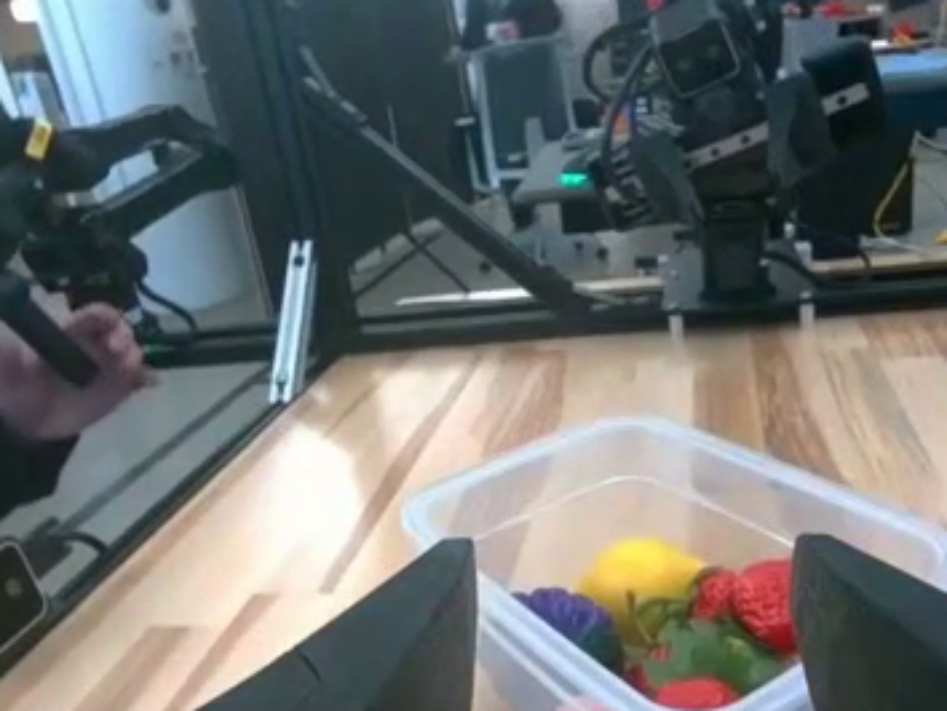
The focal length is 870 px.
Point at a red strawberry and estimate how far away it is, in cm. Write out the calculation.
Pixel: (761, 584)
Edge pixels: (759, 563), (765, 646)
Span in pixels = sqrt((765 - 759)**2 + (646 - 563)**2) = 83 px
Actual span ~ 3.0 cm
Depth = focal length * actual span / span in pixels = 870 * 3.0 / 83 = 31.4 cm
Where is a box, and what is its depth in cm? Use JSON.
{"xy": [619, 479], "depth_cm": 37.6}
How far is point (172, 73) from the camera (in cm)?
439.4
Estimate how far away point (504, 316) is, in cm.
79.0
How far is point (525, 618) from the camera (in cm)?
26.3
